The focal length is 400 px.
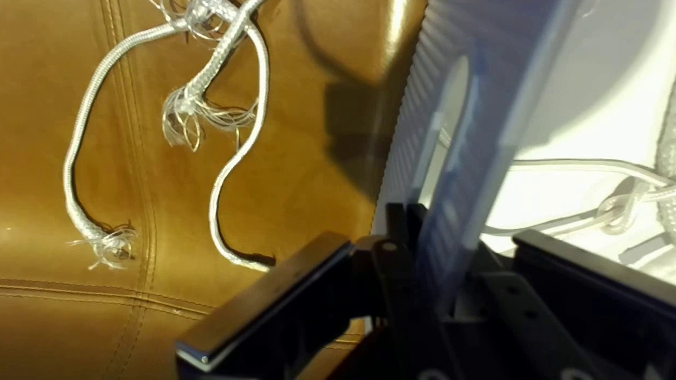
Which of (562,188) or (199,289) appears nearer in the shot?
(562,188)

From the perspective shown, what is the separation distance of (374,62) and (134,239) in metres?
0.246

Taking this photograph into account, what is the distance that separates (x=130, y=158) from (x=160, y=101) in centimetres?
5.6

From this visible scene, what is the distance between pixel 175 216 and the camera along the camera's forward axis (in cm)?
32.3

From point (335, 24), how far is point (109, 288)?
29.5 cm

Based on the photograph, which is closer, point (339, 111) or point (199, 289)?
point (339, 111)

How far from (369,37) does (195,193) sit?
176 mm

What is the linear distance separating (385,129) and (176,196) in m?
0.172

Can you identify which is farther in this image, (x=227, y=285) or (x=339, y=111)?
(x=227, y=285)

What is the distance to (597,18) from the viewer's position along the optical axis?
22.0cm

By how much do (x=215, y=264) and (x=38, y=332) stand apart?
0.496 feet

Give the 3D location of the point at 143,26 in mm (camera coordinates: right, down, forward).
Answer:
(-125, -105, 257)

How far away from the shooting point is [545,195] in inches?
10.74

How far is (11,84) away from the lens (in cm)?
28.2

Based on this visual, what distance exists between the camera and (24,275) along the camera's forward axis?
0.344 metres

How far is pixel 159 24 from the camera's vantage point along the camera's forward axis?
25.5 cm

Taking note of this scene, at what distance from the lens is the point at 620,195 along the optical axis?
0.267 metres

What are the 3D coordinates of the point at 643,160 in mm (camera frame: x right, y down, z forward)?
(196, -19, 254)

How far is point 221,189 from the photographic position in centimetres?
30.7

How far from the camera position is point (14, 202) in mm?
326

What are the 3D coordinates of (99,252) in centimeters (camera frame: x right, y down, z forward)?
(-20.5, 5.4, 34.2)
